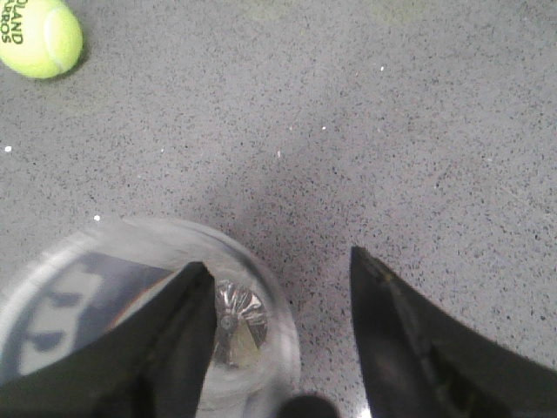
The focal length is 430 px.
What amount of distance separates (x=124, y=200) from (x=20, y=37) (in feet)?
0.489

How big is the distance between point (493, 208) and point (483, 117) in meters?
0.077

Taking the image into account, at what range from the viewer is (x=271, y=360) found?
296mm

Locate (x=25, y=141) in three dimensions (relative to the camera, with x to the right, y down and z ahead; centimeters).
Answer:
(-21.8, -4.1, 37.0)

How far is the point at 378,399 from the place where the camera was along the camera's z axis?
0.325 feet

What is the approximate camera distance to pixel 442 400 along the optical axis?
7.2cm

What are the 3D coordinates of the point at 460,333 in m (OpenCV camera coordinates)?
(0.033, 0.026, 0.079)

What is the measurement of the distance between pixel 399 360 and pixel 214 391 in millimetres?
236

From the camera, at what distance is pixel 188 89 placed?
377 millimetres

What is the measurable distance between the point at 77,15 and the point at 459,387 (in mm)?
457

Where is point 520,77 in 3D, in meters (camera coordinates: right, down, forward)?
(0.201, -0.093, 0.357)

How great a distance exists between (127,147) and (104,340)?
0.987ft

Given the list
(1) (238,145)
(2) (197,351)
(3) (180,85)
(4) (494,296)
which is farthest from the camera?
(3) (180,85)

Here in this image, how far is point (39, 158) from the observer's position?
363mm

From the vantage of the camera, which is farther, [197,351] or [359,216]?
[359,216]

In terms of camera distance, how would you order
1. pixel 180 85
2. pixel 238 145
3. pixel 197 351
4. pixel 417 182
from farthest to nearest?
pixel 180 85 → pixel 238 145 → pixel 417 182 → pixel 197 351

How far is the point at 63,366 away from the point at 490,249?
0.998ft

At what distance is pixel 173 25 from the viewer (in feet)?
1.316

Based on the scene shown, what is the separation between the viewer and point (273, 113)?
0.362m

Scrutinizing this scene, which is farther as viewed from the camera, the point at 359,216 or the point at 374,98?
the point at 374,98

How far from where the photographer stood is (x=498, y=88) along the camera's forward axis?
0.355 metres

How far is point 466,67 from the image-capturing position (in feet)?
1.195
